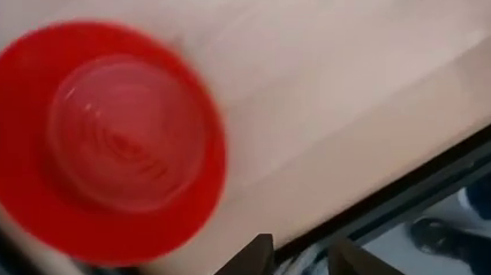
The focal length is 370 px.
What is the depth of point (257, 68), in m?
0.218
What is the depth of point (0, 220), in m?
0.232
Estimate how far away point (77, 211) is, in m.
0.224
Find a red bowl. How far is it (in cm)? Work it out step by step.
Location: (98, 140)
Opposite edges: (36, 236), (163, 47)
Span in the image = sqrt((163 - 36)^2 + (236 - 47)^2) = 228 px
True span: about 12.6 cm
Distance = focal length * true span / span in the image = 370 * 12.6 / 228 = 20.4 cm
